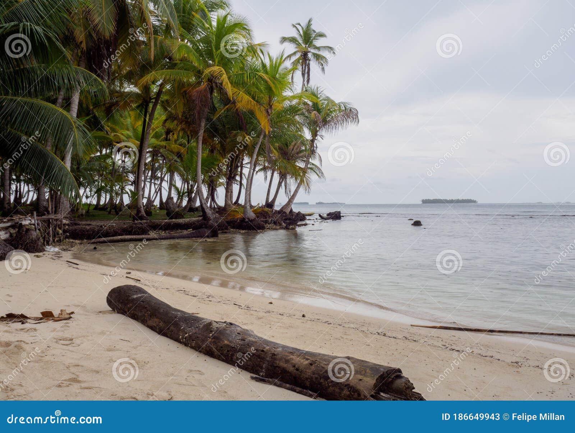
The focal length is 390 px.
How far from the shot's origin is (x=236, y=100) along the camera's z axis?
20.5 metres

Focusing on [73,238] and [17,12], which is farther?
[73,238]

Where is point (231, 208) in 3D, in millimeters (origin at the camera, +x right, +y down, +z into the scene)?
(-4143, -559, 28562)

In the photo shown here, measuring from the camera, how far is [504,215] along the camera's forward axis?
63344 mm

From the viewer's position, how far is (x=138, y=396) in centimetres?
285

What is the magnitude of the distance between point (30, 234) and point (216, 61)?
43.9 ft

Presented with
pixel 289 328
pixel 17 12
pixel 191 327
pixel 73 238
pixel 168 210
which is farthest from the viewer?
pixel 168 210

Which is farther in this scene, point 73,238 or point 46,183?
point 73,238

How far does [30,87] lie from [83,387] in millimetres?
10671

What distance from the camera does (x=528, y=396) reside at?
3.46 meters

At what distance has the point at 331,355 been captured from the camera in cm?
349

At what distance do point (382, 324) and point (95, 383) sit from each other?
4.23m

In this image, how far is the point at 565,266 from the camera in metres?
12.4

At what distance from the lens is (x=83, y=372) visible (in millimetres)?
3164

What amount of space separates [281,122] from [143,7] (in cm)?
1452

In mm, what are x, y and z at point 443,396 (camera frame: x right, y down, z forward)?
(1332, 1539, 3293)

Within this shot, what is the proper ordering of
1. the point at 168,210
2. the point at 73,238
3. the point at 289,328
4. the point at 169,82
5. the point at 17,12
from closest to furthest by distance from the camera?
the point at 289,328
the point at 17,12
the point at 73,238
the point at 169,82
the point at 168,210

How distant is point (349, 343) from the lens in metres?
4.71

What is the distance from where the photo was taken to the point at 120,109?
21328 millimetres

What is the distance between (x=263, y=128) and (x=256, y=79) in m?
2.79

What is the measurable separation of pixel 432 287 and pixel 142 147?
17879 millimetres

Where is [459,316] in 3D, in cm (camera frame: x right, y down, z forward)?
(305, 177, 684)

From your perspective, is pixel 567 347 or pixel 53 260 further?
pixel 53 260
